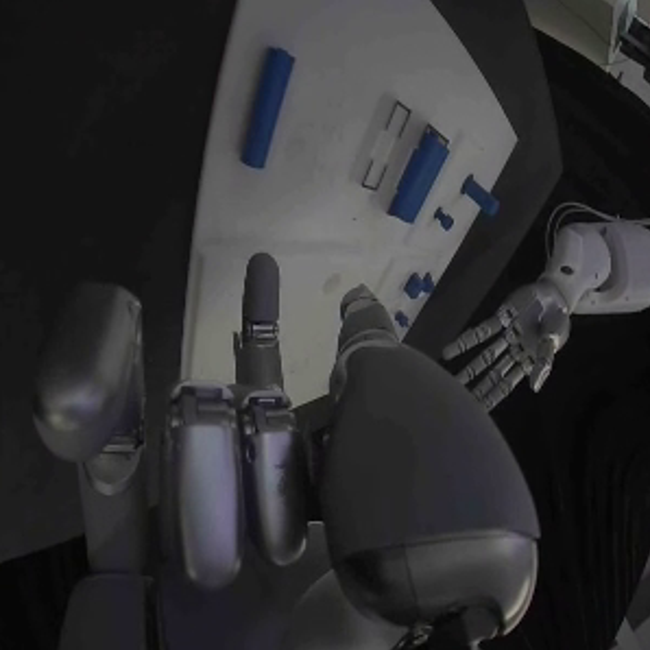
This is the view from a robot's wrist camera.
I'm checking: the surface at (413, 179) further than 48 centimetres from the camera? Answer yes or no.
No.
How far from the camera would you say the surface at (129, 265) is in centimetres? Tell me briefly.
I'd estimate 14.8 centimetres.
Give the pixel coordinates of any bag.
I don't see any bag in this image.
